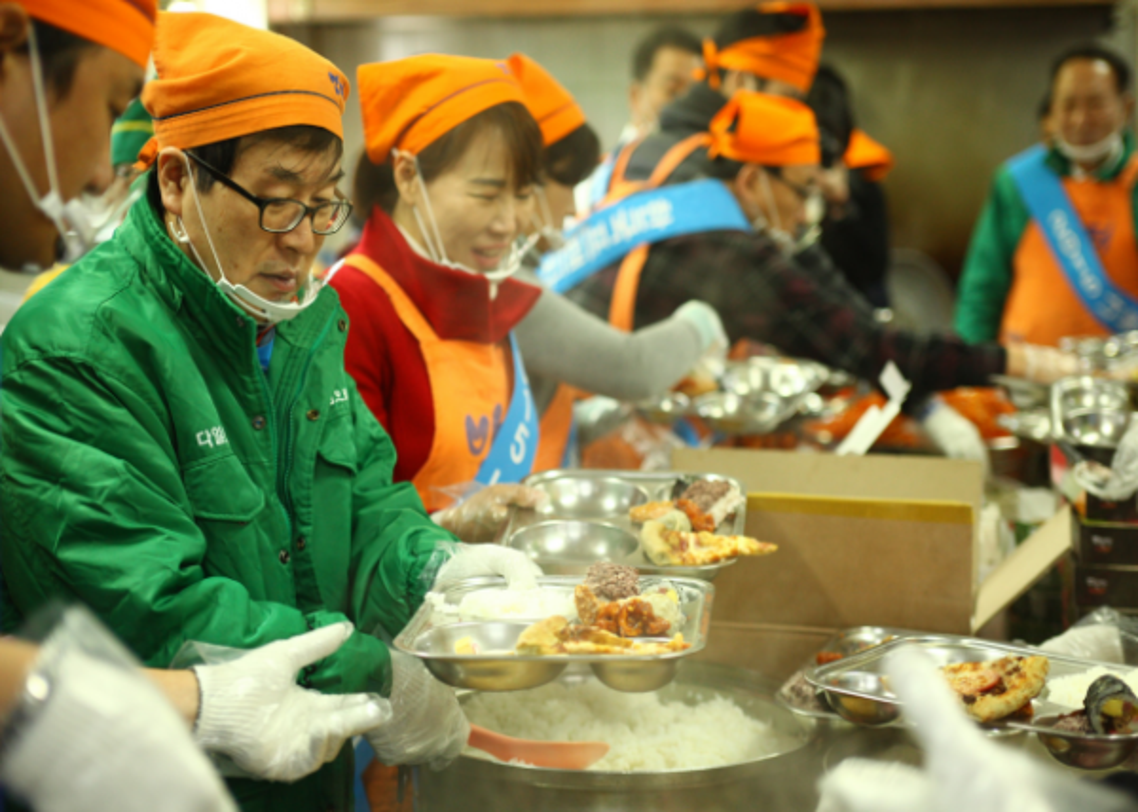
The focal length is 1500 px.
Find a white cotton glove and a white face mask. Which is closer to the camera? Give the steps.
White cotton glove: at (281, 708), depth ≈ 143.1 cm
White face mask: at (241, 291), depth ≈ 159.3 cm
Comparison: 143.1 < 159.3
Closer to the camera: white cotton glove
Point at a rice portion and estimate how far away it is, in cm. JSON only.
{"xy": [630, 727], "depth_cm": 191.0}
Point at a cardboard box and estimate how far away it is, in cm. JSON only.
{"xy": [860, 549], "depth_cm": 194.4}
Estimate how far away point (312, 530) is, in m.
1.70
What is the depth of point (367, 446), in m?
1.81
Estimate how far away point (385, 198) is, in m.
2.01
